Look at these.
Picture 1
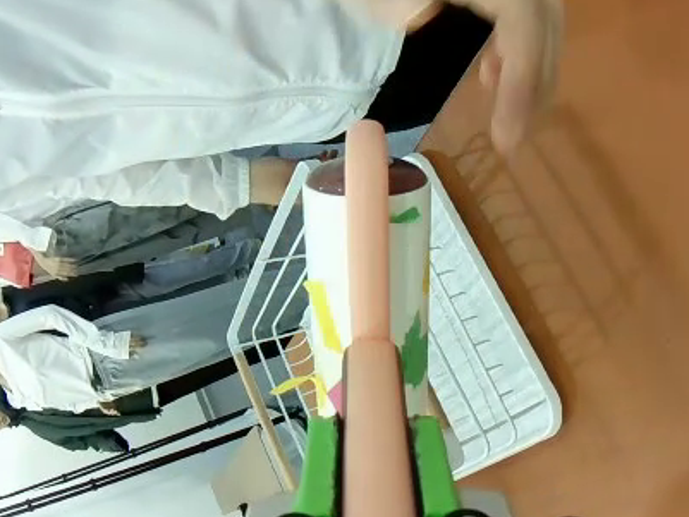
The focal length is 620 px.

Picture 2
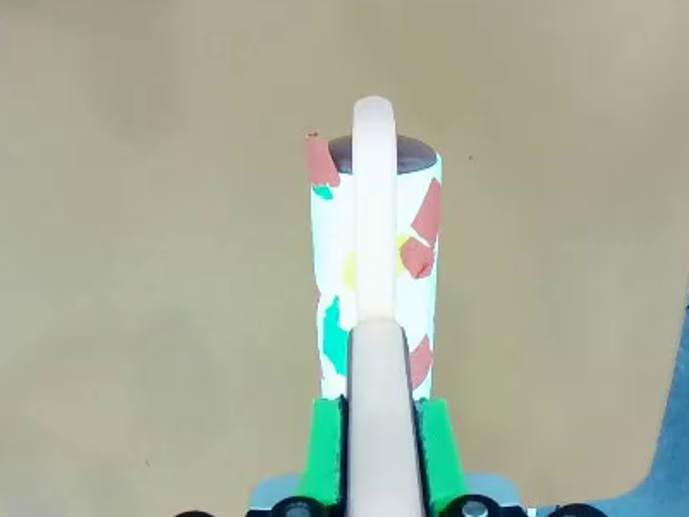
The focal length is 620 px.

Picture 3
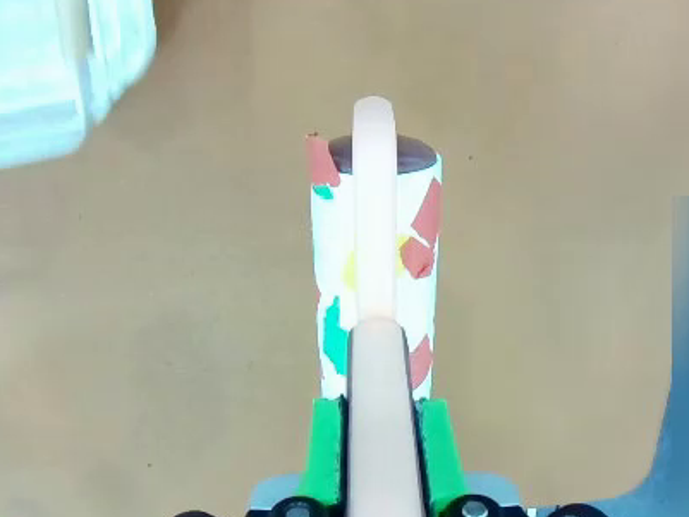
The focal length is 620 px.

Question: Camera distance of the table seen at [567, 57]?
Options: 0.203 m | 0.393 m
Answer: 0.393 m

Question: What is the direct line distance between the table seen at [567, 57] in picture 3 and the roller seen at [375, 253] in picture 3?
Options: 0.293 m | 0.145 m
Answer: 0.293 m

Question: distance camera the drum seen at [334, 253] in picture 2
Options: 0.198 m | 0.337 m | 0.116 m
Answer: 0.198 m

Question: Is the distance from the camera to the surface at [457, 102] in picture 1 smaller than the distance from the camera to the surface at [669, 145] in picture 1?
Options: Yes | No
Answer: No

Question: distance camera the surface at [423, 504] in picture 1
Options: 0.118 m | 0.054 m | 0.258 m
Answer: 0.118 m

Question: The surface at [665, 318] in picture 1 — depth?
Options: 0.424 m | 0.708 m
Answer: 0.424 m

